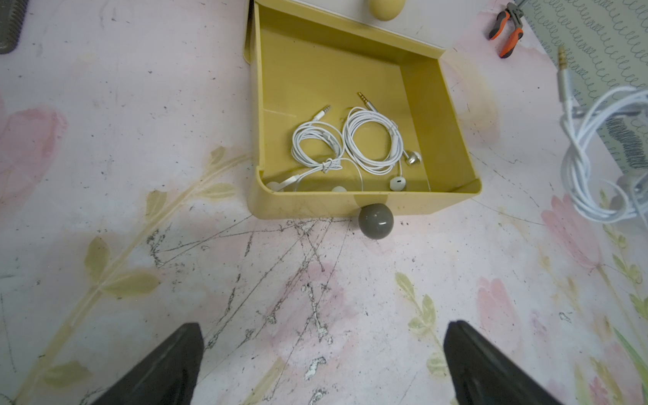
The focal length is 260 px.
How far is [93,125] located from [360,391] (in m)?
0.271

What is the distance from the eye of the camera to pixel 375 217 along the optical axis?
0.675ft

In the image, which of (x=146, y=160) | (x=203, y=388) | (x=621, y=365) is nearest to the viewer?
(x=203, y=388)

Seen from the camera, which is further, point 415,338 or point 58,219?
point 415,338

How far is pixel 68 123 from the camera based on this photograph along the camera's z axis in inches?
7.29

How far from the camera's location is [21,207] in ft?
0.530

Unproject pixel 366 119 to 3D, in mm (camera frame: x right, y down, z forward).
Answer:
(47, -87, 283)

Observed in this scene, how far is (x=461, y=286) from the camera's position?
0.261 metres

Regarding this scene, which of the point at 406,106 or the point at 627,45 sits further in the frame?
the point at 627,45

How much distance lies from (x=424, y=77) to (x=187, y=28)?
0.836ft

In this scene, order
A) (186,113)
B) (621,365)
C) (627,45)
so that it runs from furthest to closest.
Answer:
(627,45) → (621,365) → (186,113)

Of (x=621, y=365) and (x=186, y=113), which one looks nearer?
(x=186, y=113)

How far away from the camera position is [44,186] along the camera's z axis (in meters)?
0.169

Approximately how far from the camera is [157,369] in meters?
0.074

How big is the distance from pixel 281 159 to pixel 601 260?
45.4 centimetres

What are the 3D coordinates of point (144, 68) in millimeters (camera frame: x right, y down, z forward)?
(-155, -108, 218)

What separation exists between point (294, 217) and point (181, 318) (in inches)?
4.01

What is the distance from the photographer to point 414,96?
1.008 feet

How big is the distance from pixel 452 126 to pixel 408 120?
6.2 cm

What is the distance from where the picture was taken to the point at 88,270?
6.45 inches

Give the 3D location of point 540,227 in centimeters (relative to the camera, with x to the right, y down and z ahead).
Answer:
(28.1, 2.9, 33.7)

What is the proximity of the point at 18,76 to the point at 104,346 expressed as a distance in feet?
0.625

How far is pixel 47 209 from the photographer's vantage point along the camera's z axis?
16.6 cm
